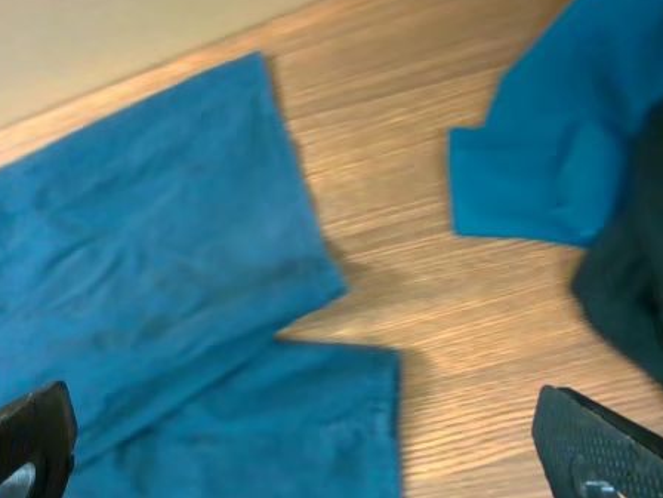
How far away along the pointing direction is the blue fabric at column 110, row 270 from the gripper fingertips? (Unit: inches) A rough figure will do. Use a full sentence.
Measured along the approach axis, the fingertips are short of the blue fabric at column 110, row 270 by 10 in.

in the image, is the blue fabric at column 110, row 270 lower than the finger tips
No.

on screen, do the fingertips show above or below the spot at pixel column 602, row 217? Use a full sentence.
In the 2D image, the fingertips are below the spot at pixel column 602, row 217.

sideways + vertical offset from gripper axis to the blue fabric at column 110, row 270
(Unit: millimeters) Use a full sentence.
The in-plane displacement from the gripper axis to the blue fabric at column 110, row 270 amounts to 161 mm left and 111 mm down.

